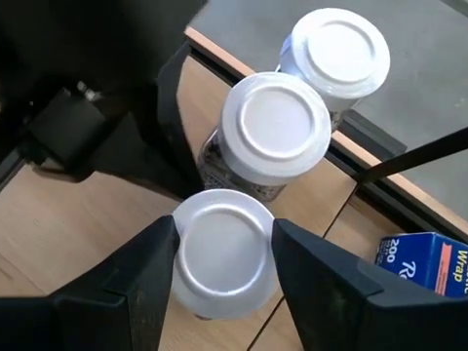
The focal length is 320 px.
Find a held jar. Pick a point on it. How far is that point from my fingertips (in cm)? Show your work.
Where the fingertips would meet: pixel (225, 231), depth ≈ 10.9 cm
Held jar: pixel (224, 251), depth ≈ 10.7 cm
Ahead = object depth − fingertip depth = 10.7 − 10.9 = -0.2 cm
Right of the fingertips ≈ 0.0 cm
Down from the fingertips ≈ 0.6 cm
Straight-line distance = √(ahead² + right² + down²) = √((-0.2)² + 0.0² + 0.6²) = 0.6 cm
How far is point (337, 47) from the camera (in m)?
0.139
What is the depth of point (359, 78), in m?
0.135
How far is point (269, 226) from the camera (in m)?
0.110
